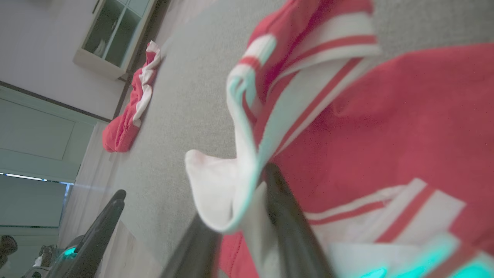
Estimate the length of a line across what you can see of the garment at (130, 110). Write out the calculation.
True size ≈ 25.1 cm
Edges: (110, 151), (160, 54)
Apparent size = √((160 − 110)² + (151 − 54)²) = 109 px
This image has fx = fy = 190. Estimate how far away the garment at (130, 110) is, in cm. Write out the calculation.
Depth = focal length × true size / apparent size = 190 × 25.1 / 109 = 43.8 cm
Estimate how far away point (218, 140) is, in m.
0.213
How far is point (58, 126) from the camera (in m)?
2.218
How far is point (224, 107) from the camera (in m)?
0.219
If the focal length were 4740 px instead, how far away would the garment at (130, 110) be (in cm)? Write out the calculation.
Depth = focal length × true size / apparent size = 4740 × 25.1 / 109 = 1091.5 cm
